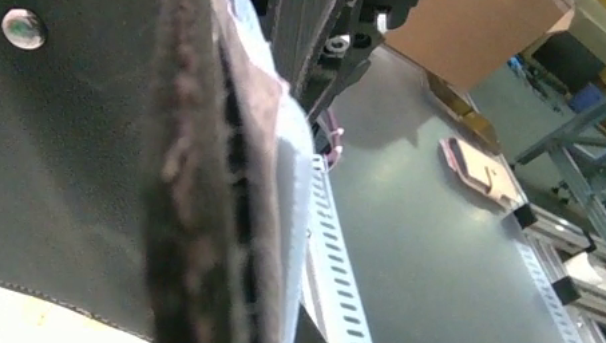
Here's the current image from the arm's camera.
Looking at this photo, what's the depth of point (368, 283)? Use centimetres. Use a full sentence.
Seen from the camera, point (368, 283) lies at a depth of 51.9cm.

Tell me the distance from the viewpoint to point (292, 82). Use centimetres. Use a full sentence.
The distance from the camera to point (292, 82) is 12.5cm.

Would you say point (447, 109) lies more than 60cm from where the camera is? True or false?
True

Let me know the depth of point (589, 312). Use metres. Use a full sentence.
Point (589, 312) has a depth from the camera of 0.798m.

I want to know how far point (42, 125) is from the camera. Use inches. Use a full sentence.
Along the camera's viewing axis, point (42, 125) is 3.5in out.

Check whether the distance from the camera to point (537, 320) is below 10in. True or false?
False

